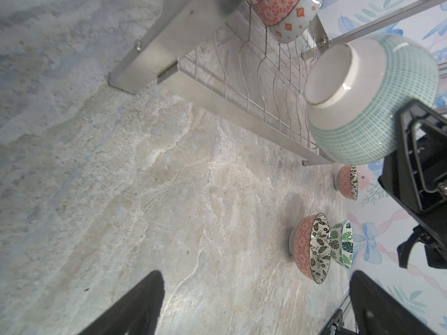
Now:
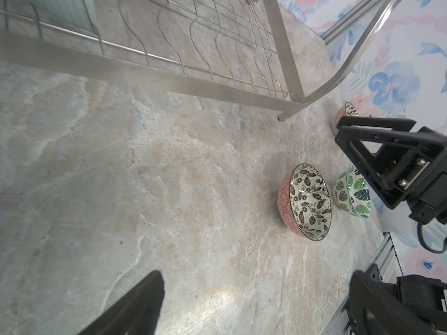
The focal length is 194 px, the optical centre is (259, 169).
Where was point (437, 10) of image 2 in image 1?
hidden
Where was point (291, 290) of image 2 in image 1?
[283, 321]
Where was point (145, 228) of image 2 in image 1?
[205, 242]
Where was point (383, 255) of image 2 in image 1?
[345, 303]
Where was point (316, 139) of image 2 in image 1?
[322, 187]
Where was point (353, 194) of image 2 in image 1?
[341, 244]
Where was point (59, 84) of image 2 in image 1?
[176, 102]
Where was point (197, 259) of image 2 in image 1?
[231, 278]
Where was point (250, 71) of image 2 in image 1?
[293, 116]
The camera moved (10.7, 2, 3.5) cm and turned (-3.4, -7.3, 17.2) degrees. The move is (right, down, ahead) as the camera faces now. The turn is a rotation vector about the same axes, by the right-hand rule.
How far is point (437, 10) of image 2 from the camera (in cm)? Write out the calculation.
Same point in image 1: hidden, so can't triangulate
Depth: about 56.2 cm
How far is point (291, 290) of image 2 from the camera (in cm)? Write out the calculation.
Same point in image 1: (283, 321)
Lens distortion: small, but non-square pixels can throw off triangulation
Depth: about 31.3 cm
